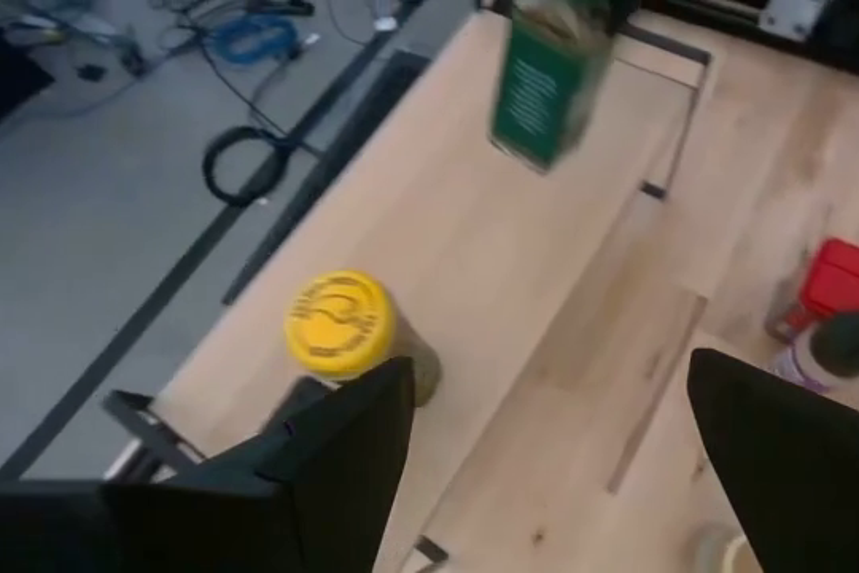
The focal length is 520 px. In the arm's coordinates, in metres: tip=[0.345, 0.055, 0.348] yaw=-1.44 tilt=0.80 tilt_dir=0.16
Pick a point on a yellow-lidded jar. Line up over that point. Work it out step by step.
Yellow-lidded jar: at (349, 331)
Going straight down, the gripper lands at: (532, 500)
Offset right in the picture ≈ -0.080 m
Offset up in the picture ≈ 0.051 m
Picture right, in the arm's axes = (cos(yaw), sin(yaw)) = (cos(-1.44), sin(-1.44)) = (0.130, -0.991)
Picture up, in the arm's axes = (-sin(yaw), cos(yaw)) = (0.991, 0.130)
Move = offset right · picture right + offset up · picture up = -0.080 · (0.130, -0.991) + 0.051 · (0.991, 0.130) = (0.040, 0.086) m
New position = tip + move = (0.345, 0.055) + (0.040, 0.086) = (0.385, 0.141) m
Distance to move = √(0.040² + 0.086²) = 0.095 m
Lined up already (within 0.02 m)? 0.095 ≥ 0.02, so no
